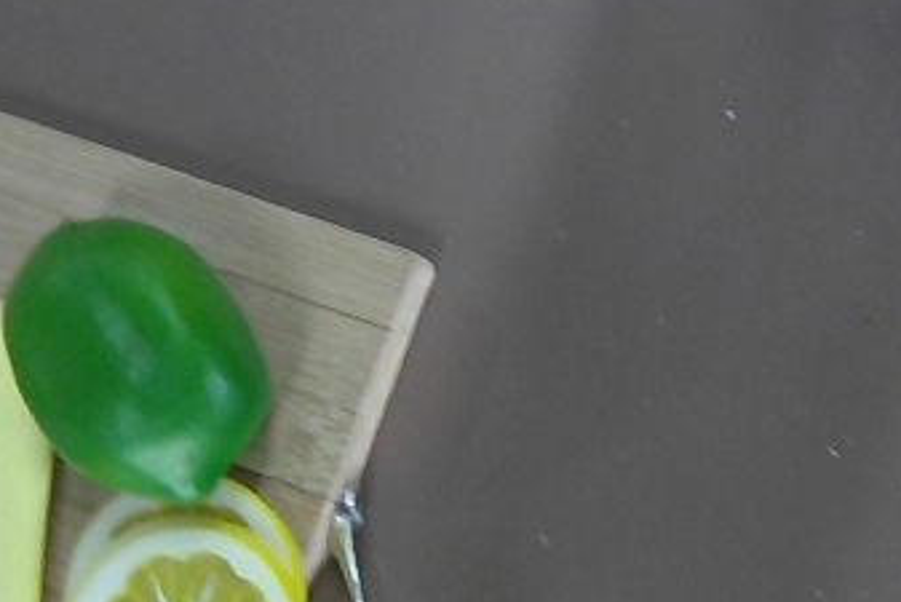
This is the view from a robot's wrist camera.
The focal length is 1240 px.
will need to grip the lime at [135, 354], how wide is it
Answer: 6.5 centimetres, roughly.
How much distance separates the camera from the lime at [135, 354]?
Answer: Around 26.9 centimetres.
